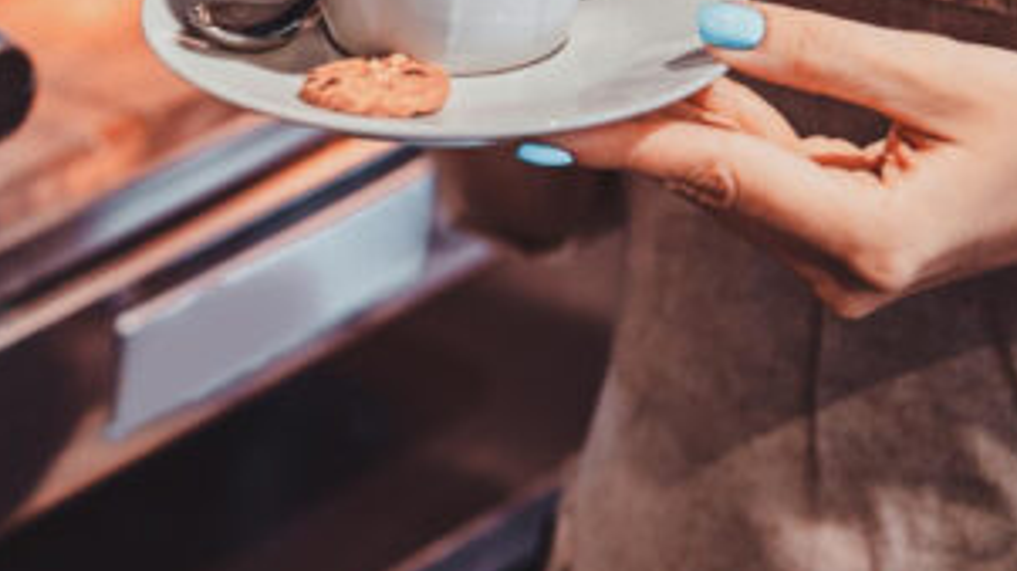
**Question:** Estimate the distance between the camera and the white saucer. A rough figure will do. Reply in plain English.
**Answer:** I'd estimate 95 centimeters.

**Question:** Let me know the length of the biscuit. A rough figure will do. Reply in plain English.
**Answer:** Best guess, 4 centimeters.

